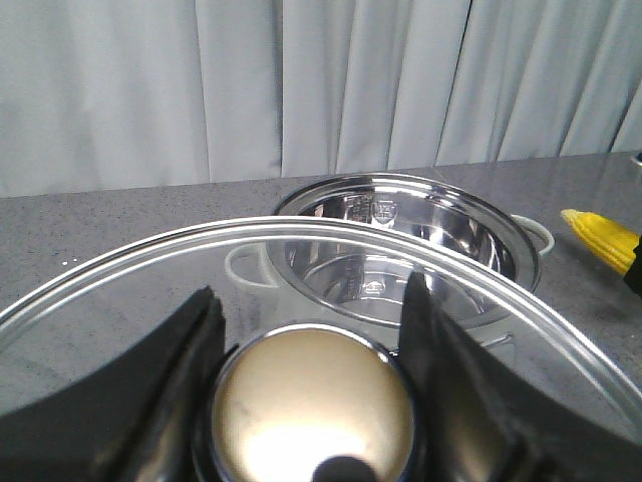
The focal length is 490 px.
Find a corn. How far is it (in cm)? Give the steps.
Location: (607, 238)
Opposite edges: (589, 247), (610, 220)
Size in the image = sqrt((610 - 589)^2 + (247 - 220)^2) = 34 px
Real size: about 4.0 cm
Distance = focal length * real size / size in the image = 490 * 4.0 / 34 = 57.6 cm
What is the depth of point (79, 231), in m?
0.65
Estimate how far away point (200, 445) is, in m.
0.09
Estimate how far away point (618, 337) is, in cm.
52.9
